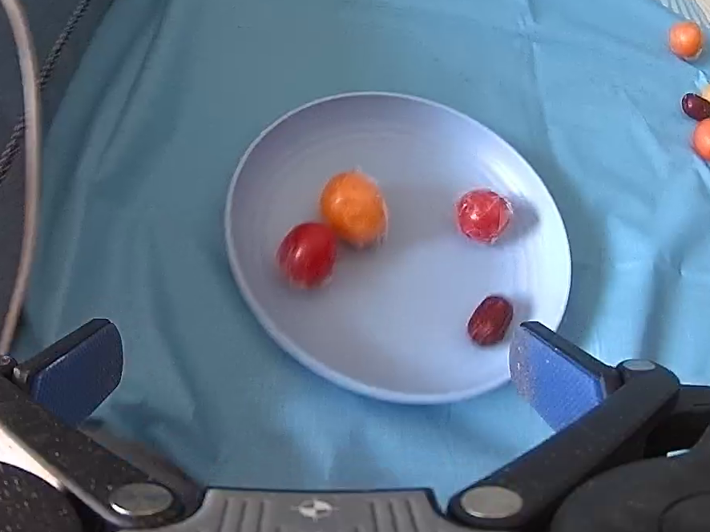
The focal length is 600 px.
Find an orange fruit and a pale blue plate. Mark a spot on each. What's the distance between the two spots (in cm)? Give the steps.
Orange fruit: pixel (352, 205), depth ≈ 31.7 cm
Pale blue plate: pixel (384, 328), depth ≈ 30.6 cm
Difference across the image ≈ 6.6 cm
Depth difference = 31.7 − 30.6 = 1.1 cm
Total distance = √(difference across the image² + depth difference²) = √(6.6² + 1.1²) = 6.7 cm
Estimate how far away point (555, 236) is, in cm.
33.7
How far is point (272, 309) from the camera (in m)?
0.292
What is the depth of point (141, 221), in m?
0.316
